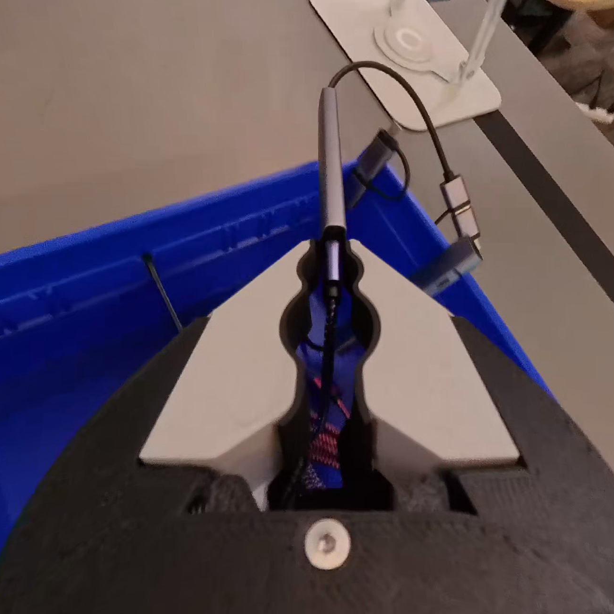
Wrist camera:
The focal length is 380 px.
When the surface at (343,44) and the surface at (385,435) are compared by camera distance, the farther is the surface at (343,44).
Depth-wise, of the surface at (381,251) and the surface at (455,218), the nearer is the surface at (455,218).
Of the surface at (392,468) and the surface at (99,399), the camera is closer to the surface at (392,468).
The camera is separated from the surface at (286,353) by 8.5 centimeters.
